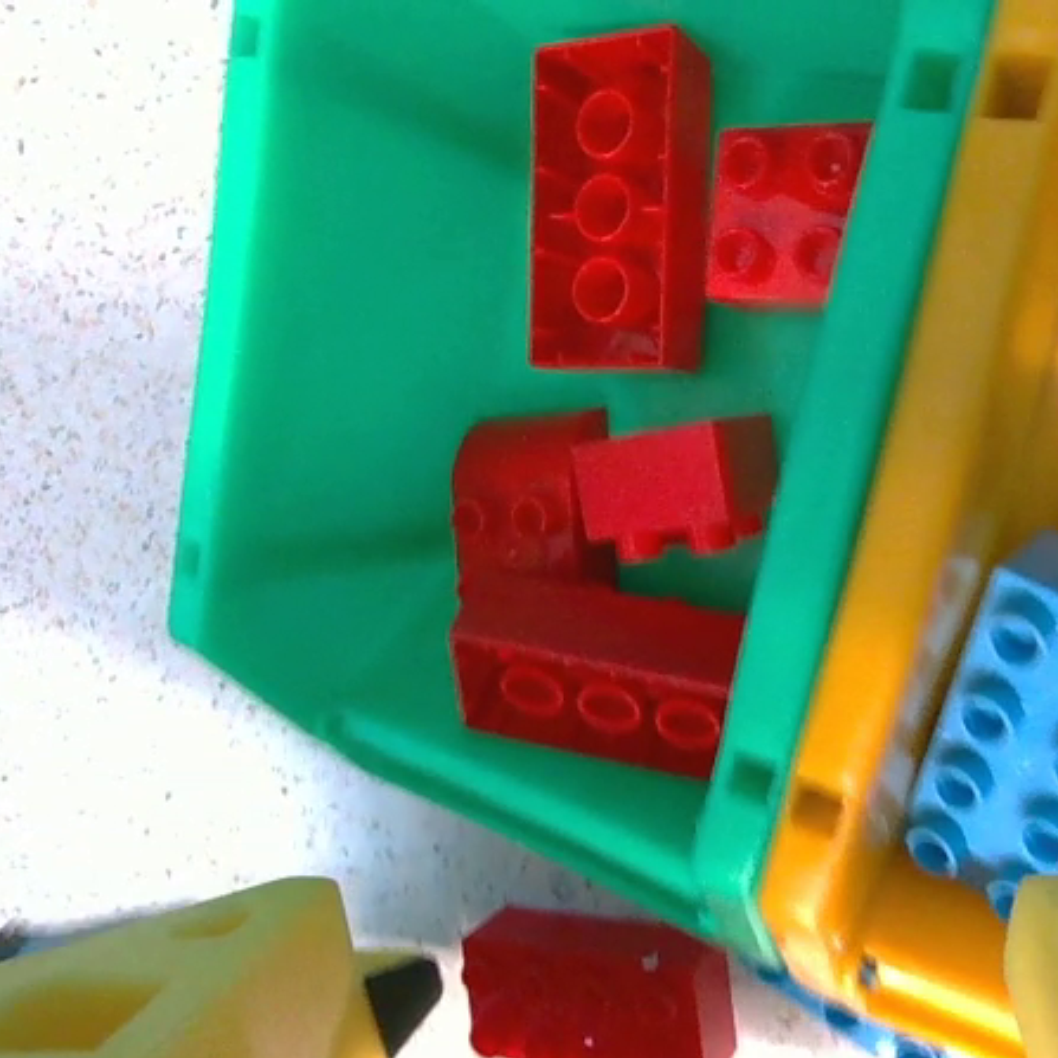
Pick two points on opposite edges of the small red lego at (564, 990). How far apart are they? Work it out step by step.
Physical size ~ 6.6 cm
Edges: (464, 974), (732, 1019)
Apparent size = sqrt((732 - 464)**2 + (1019 - 974)**2) = 272 px
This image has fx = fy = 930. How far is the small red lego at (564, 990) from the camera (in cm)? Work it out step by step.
Distance = focal length * physical size / apparent size = 930 * 6.6 / 272 = 22.6 cm
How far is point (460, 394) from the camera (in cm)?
21.3
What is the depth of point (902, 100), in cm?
10.8
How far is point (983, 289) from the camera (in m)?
0.105
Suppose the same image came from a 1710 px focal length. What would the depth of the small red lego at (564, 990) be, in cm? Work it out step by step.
Distance = focal length * physical size / apparent size = 1710 * 6.6 / 272 = 41.5 cm
